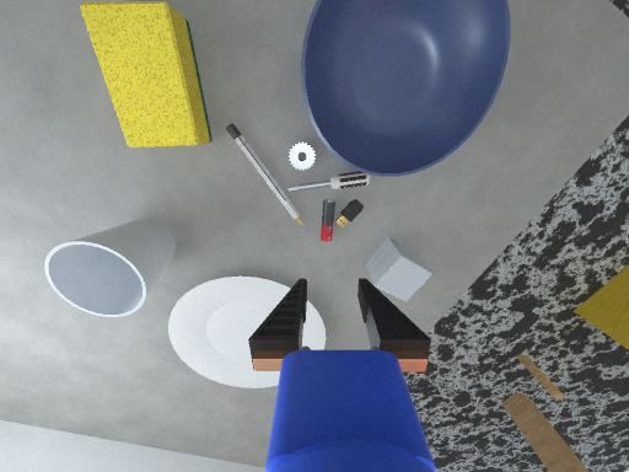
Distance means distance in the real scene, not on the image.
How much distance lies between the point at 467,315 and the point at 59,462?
5.881 ft

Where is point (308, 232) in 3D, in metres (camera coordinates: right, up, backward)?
(-0.007, 0.004, -0.300)

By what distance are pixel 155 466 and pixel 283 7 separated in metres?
0.784

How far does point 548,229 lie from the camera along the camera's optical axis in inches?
49.37

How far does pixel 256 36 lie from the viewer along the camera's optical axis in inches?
8.41

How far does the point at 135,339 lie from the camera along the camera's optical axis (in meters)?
0.369

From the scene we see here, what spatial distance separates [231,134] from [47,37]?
6.74 inches

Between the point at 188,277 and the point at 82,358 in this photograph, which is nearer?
the point at 188,277

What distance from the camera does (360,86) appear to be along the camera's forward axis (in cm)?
22.9

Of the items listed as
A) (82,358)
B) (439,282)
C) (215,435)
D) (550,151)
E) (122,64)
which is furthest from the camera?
(215,435)

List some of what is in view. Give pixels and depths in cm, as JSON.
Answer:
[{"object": "block", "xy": [397, 269], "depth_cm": 26.9}, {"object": "gear", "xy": [301, 149], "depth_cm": 24.7}, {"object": "cup", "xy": [108, 274], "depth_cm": 26.7}, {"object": "bowl", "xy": [402, 78], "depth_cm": 22.8}, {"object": "USB stick", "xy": [349, 213], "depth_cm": 28.0}, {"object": "screwdriver", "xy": [337, 182], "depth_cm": 25.8}]

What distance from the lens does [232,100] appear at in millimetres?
234

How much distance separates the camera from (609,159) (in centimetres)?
110.5

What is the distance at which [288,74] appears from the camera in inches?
8.93

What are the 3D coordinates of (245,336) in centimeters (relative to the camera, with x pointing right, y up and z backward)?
(-10.8, -15.5, -36.8)

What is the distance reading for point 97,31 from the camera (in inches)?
7.08

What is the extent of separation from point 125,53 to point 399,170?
0.248 m

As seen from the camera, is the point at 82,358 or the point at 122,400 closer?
the point at 82,358
